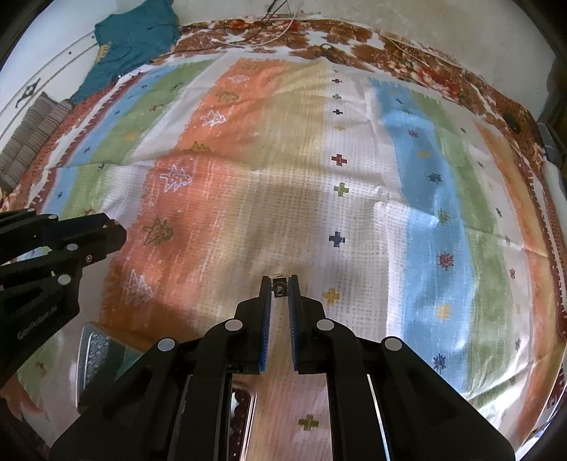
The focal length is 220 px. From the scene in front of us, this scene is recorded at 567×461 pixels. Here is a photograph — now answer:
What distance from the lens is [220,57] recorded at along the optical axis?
404mm

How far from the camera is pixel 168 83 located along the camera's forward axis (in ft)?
1.167

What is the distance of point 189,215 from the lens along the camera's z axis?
21.9cm

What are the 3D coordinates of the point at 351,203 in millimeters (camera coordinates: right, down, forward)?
(72, -30, 222)

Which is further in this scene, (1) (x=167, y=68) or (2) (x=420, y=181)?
(1) (x=167, y=68)

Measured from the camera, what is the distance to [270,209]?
0.222 metres

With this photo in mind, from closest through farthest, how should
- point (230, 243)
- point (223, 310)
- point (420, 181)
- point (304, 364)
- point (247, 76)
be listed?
point (304, 364)
point (223, 310)
point (230, 243)
point (420, 181)
point (247, 76)

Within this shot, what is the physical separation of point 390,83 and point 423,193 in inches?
13.69

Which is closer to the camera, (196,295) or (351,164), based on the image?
(196,295)

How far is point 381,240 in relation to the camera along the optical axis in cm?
20.0

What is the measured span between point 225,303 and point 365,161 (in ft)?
0.750

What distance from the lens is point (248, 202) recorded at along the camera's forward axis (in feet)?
0.736

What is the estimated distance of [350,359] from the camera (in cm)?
6.0

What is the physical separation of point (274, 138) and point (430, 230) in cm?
22.4

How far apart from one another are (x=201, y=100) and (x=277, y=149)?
191 mm

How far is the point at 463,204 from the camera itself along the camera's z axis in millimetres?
235

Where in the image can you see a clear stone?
[279, 287]

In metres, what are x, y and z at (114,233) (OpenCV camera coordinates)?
(-0.106, 0.001, 0.107)
